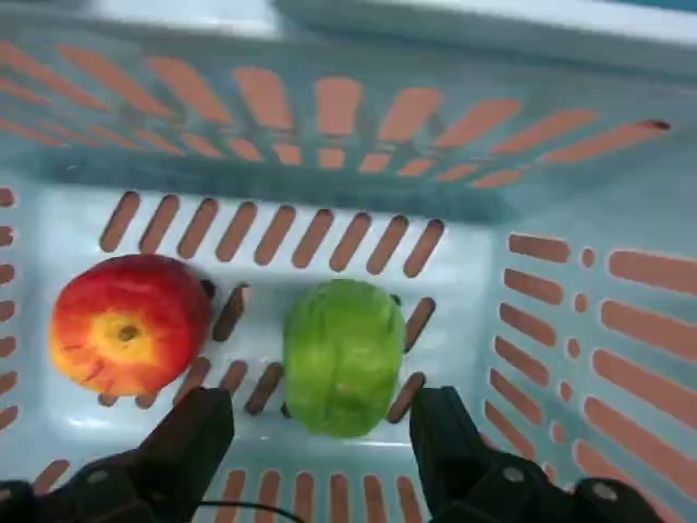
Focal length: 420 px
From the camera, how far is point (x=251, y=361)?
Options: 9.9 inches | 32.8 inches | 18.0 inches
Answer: 9.9 inches
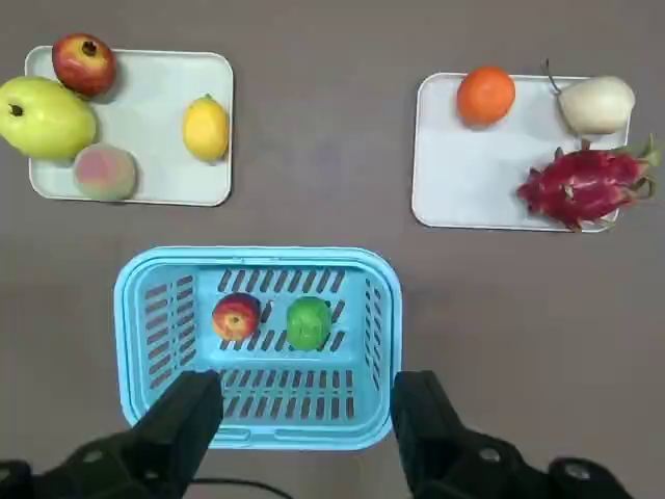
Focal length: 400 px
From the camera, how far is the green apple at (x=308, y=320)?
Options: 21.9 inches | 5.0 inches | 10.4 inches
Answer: 21.9 inches
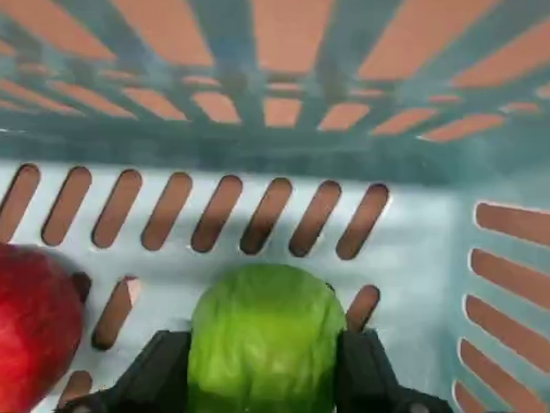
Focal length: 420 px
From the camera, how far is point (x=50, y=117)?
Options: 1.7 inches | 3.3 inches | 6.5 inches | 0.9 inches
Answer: 6.5 inches
